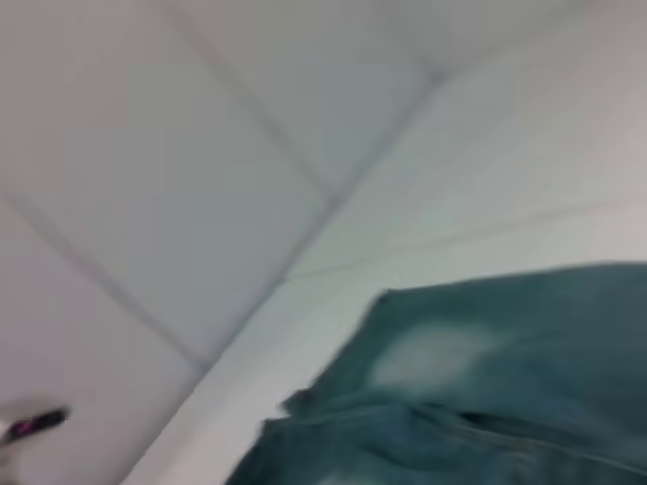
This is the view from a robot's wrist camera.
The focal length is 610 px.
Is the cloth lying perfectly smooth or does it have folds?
It has folds and creases, mostly along its lower part.

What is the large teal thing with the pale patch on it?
It is a piece of fabric, probably a garment.

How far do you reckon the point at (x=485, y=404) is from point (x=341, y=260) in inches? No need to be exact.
About 22 inches.

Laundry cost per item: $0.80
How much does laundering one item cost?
$0.80 per item

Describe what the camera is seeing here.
A dark blue-green piece of fabric with a paler faded patch fills the lower right, against a plain whitish background. Thin grey lines divide the pale surface on the left into panels or tiles. The picture is blurry, and a small dark object with a hint of pink shows at the lower left edge.

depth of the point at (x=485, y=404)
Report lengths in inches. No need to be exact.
About 17 inches.

